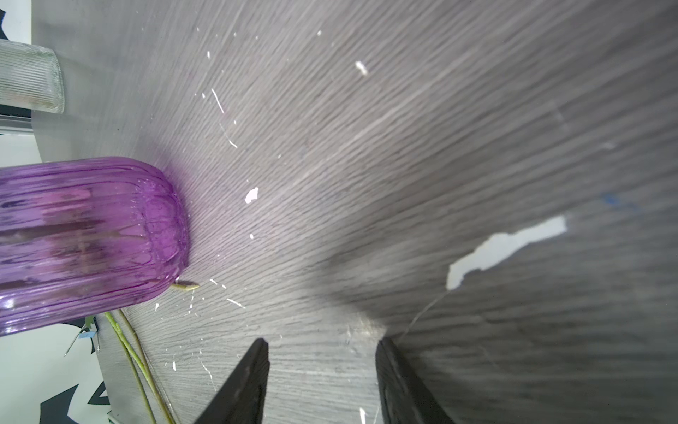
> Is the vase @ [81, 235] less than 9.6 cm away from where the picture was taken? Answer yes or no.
No
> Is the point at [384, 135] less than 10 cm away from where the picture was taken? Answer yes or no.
Yes
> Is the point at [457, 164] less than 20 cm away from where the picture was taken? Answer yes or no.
Yes
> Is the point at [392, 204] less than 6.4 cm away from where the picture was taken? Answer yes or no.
No
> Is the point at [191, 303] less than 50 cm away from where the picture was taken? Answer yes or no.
Yes
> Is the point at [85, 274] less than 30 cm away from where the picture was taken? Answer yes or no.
Yes
